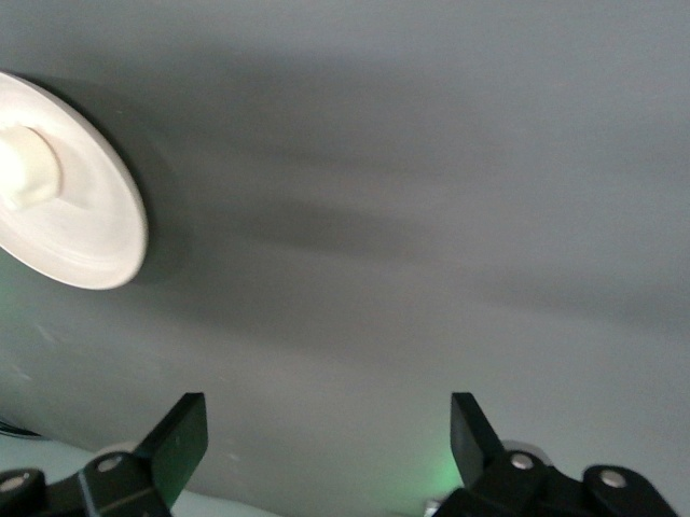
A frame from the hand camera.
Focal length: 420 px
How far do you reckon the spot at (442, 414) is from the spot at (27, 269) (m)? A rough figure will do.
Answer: 0.47
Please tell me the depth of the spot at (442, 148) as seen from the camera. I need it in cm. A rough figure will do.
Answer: 26
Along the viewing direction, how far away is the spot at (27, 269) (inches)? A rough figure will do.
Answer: 18
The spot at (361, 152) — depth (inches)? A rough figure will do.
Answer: 11
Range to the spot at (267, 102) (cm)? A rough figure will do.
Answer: 27
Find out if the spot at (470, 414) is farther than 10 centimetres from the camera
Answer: Yes
